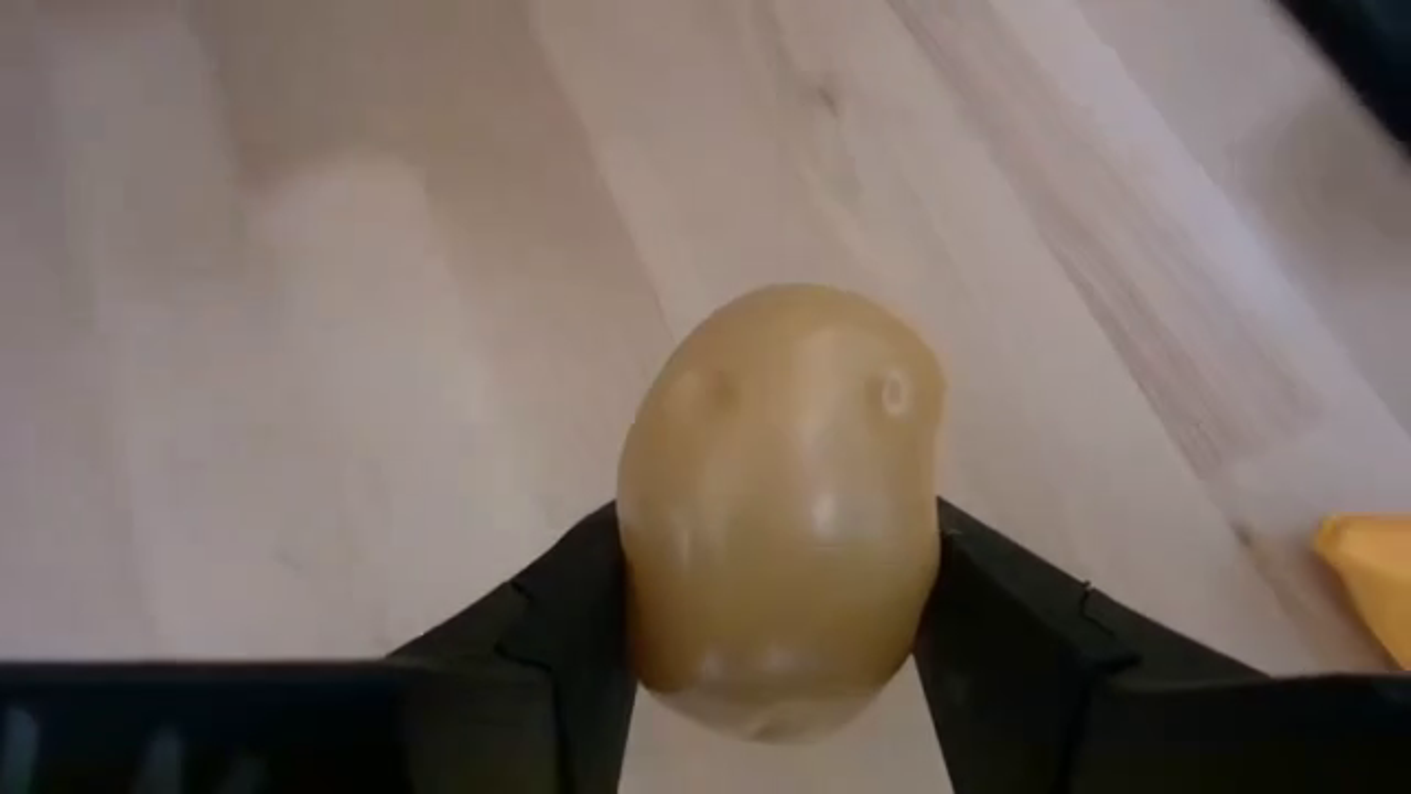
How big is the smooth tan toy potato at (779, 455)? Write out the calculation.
Real size ≈ 5.4 cm
Endpoints: (772, 740), (784, 288)
Size in the image = √((784 - 772)² + (740 - 288)²) = 452 px
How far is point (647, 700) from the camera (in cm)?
15.6
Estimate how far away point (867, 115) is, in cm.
19.0
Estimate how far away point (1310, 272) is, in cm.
16.9
